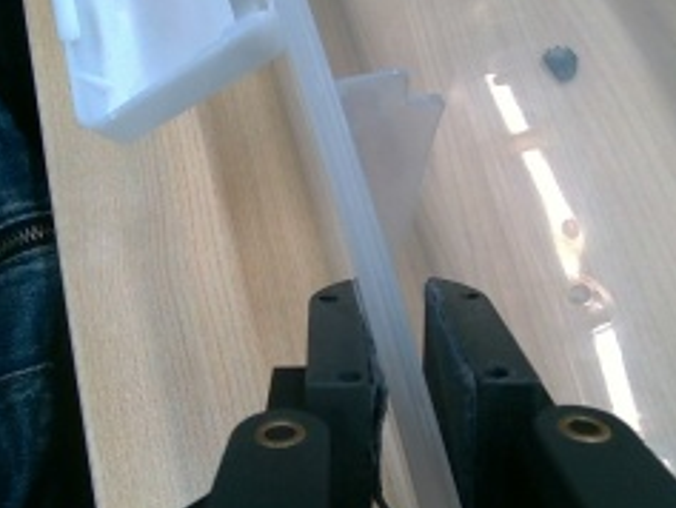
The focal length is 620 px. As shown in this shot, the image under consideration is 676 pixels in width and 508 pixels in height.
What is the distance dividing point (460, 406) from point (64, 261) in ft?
0.51

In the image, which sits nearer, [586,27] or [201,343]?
[201,343]

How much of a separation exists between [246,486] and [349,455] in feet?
0.06

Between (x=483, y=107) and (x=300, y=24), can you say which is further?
(x=483, y=107)

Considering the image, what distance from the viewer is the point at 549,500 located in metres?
0.06

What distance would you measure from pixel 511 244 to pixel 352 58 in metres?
0.09

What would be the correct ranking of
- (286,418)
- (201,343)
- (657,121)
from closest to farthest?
(286,418)
(201,343)
(657,121)

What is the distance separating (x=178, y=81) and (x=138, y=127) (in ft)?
0.05

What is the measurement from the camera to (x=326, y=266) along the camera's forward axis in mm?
193

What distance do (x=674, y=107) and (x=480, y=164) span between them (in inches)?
2.77

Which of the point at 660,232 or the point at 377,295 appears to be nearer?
the point at 377,295

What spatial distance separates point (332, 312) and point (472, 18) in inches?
6.57

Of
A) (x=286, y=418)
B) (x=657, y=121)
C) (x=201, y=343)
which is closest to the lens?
(x=286, y=418)

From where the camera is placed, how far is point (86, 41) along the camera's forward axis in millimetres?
137

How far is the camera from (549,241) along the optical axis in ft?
0.63

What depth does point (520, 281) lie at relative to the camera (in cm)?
18.9

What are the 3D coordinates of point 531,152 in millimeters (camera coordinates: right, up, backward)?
(64, 33, -205)

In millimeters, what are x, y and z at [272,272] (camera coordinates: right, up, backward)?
(-20, -6, -192)

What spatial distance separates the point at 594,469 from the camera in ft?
0.20

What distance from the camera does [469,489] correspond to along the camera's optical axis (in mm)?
75

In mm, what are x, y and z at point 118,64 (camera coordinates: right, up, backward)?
(-46, 40, -133)

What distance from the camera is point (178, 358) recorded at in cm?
18.3

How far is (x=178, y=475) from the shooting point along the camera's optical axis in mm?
171
